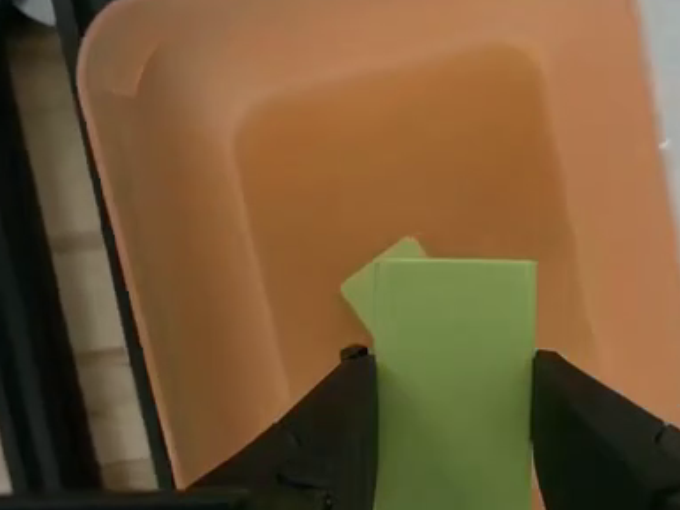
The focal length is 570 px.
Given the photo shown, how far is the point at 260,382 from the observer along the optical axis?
21.1 cm

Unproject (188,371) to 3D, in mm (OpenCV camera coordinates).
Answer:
(-42, 33, 165)

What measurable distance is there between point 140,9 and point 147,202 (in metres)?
0.048

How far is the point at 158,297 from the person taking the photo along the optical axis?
0.157 metres

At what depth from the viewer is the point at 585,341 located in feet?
0.611

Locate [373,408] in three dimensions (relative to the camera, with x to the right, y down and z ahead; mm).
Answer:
(5, 24, 87)

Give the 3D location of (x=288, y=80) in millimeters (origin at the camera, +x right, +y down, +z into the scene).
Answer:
(-17, -60, 201)

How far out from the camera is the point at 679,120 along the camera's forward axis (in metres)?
0.177

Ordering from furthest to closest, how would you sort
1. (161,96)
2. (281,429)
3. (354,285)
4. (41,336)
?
(41,336) → (354,285) → (161,96) → (281,429)

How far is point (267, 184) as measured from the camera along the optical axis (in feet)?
0.681

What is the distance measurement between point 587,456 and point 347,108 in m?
0.153

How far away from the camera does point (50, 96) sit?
0.736ft

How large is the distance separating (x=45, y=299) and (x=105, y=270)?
0.023 m

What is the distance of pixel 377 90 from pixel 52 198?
0.128m

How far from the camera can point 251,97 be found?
0.676 ft

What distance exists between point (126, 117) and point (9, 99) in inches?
3.69

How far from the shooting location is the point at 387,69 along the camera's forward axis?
197 mm

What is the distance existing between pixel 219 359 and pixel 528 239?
0.113 meters

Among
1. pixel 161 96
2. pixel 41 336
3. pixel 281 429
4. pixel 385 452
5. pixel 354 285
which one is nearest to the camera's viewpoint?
pixel 281 429

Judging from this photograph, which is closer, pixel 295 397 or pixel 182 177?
pixel 182 177

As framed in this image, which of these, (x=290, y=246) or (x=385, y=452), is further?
(x=290, y=246)

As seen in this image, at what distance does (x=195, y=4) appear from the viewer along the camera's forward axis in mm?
147

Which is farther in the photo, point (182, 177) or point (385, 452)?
point (182, 177)
